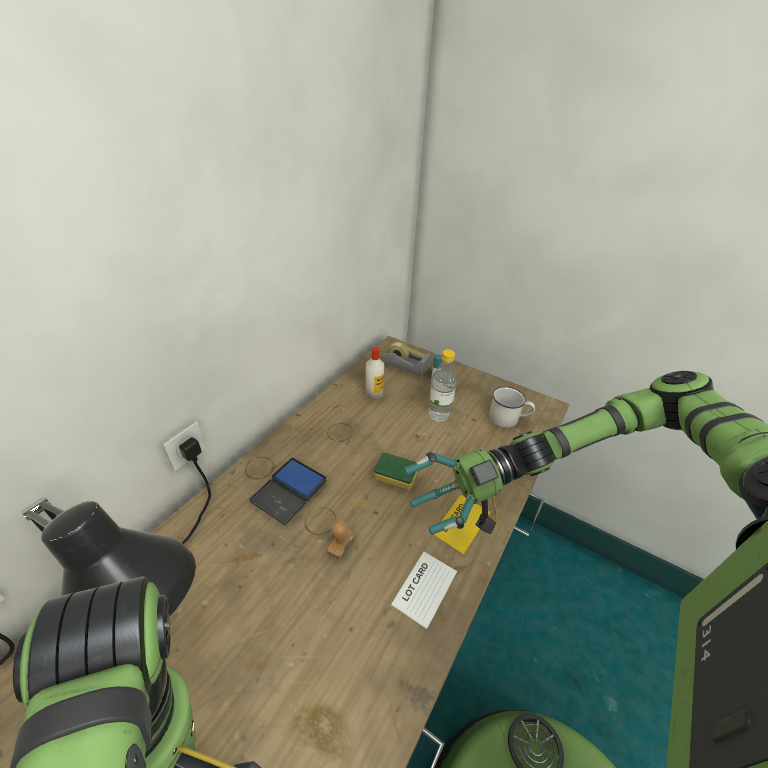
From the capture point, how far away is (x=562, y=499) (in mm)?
1700

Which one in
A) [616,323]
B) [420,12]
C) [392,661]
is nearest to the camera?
[392,661]

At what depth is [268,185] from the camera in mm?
837

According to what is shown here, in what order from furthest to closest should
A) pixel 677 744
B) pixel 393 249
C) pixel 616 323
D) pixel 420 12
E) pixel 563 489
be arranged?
pixel 563 489 → pixel 393 249 → pixel 616 323 → pixel 420 12 → pixel 677 744

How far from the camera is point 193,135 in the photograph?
2.214ft

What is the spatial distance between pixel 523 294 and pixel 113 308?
3.662ft

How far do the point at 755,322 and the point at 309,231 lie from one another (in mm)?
1124

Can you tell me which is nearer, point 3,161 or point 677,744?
point 677,744

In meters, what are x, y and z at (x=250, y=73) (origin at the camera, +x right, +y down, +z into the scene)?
(-0.229, -0.532, 0.718)

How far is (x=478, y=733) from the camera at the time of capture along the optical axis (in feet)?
3.579

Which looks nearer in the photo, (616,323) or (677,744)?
(677,744)

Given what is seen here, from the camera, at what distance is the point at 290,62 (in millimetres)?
776

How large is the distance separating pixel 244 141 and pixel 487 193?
74.7 centimetres

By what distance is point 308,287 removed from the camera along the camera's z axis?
105.9 centimetres

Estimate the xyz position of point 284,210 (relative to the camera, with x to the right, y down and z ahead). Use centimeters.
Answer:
(-21.3, -37.1, 89.7)

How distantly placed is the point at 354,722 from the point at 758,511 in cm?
62.4

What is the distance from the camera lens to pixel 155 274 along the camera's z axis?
0.707 metres

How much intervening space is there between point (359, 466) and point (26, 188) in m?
0.783

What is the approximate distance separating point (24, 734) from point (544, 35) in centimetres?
136.8

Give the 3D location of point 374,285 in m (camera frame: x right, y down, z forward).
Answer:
(-0.030, -0.313, 1.332)

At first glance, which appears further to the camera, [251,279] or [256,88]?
[251,279]

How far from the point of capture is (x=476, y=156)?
120.1 cm

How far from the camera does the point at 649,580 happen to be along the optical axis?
1.657m
